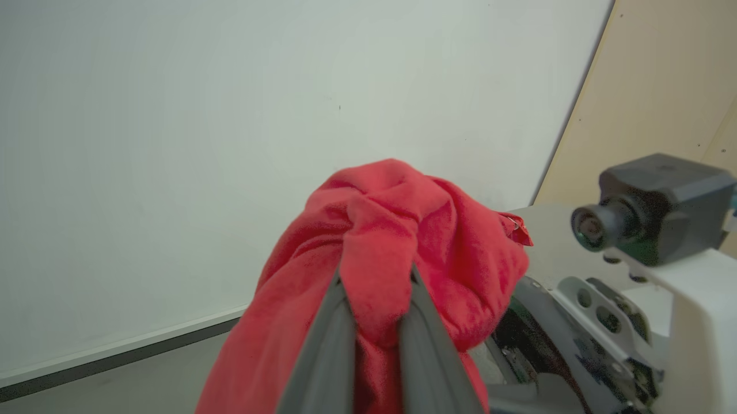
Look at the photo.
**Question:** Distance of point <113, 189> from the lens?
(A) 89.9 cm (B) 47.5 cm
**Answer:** B

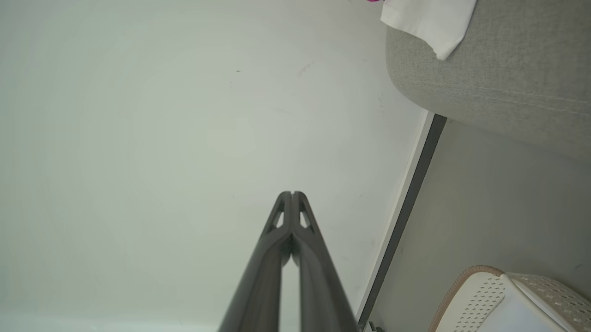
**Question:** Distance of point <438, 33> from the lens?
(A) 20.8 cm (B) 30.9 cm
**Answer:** A

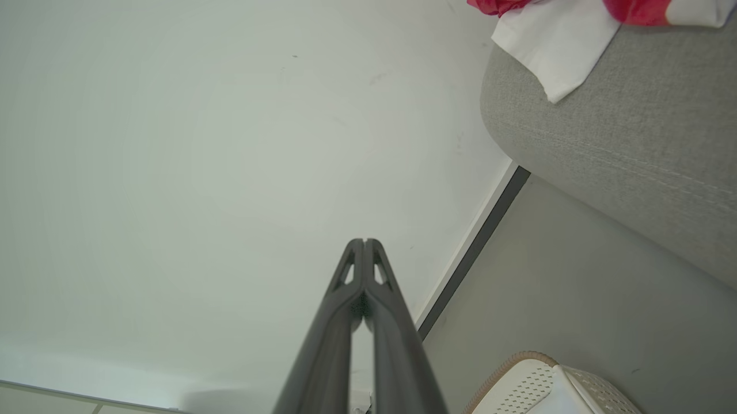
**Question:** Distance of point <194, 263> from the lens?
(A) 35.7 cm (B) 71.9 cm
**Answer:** B

